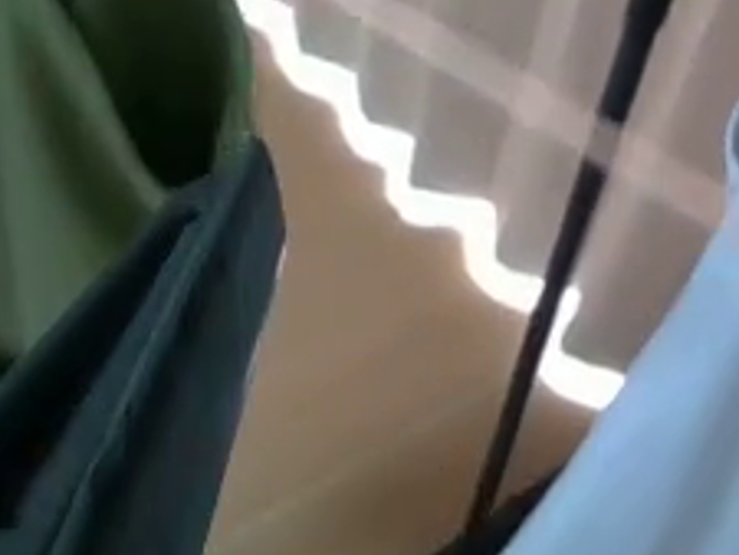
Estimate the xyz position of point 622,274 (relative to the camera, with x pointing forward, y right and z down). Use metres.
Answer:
(1.215, 0.297, -0.003)

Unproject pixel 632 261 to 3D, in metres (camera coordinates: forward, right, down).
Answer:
(1.188, 0.302, -0.018)

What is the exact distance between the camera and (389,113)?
4.706ft

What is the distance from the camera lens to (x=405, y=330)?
1347 mm

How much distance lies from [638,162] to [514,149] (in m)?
0.20

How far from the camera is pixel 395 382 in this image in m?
1.30

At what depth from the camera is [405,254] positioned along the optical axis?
142.3 centimetres

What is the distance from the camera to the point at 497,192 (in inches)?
53.22

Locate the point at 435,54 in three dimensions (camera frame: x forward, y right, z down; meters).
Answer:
(1.282, 0.083, -0.268)

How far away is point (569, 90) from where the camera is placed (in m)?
1.14

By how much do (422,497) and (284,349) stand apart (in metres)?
0.26

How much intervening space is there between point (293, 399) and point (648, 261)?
1.452 feet

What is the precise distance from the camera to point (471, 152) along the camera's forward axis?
4.405ft

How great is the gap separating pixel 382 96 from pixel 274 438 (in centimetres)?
46.9

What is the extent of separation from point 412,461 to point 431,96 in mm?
450

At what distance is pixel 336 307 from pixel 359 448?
0.665ft

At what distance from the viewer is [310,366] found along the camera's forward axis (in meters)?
1.32

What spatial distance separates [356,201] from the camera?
1481mm
